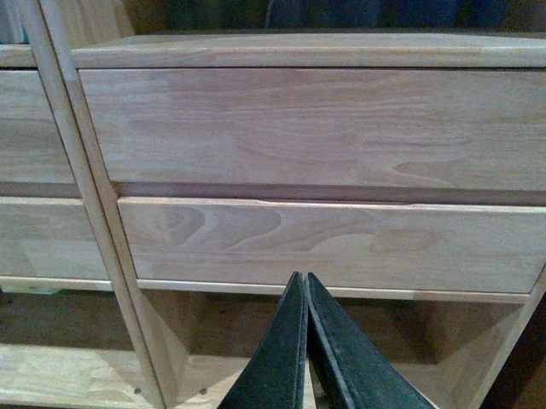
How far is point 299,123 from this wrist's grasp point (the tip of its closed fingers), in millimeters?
297

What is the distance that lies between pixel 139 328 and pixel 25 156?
13.16 inches

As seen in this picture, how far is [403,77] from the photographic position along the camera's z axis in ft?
1.11

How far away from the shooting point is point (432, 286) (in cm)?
49.0

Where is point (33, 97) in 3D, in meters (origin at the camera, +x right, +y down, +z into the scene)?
(-0.271, -0.126, 0.381)

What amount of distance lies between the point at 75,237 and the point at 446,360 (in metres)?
0.80

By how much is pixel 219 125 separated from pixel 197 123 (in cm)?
2.5

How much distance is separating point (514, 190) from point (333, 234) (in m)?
0.22

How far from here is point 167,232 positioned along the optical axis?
0.47 m

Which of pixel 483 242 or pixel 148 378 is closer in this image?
pixel 483 242

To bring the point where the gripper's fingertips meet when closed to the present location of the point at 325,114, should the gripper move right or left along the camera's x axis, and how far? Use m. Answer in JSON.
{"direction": "right", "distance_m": 0.049}

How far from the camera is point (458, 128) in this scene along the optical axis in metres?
0.36

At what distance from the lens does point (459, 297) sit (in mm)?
499

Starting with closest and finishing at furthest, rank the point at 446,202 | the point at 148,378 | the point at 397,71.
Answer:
the point at 397,71, the point at 446,202, the point at 148,378

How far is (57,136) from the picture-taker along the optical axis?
40.5 cm

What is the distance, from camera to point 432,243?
17.62 inches

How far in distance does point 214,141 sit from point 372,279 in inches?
11.64

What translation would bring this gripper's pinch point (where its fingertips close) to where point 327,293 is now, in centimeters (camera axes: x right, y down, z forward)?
(0.6, -0.1, -1.3)

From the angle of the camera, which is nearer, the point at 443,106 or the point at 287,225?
the point at 443,106

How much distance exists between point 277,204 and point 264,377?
376mm

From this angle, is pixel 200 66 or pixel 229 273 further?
pixel 229 273

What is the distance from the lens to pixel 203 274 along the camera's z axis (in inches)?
20.13

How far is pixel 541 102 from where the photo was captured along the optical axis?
13.52 inches

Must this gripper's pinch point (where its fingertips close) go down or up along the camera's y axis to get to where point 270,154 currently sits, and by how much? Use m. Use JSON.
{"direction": "up", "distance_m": 0.085}

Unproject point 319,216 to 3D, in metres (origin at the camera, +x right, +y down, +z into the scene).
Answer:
(0.060, 0.011, 0.438)

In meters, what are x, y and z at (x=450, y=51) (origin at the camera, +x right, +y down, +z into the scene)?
(0.171, -0.151, 0.324)

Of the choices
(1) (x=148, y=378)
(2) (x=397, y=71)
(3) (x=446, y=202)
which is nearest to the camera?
(2) (x=397, y=71)
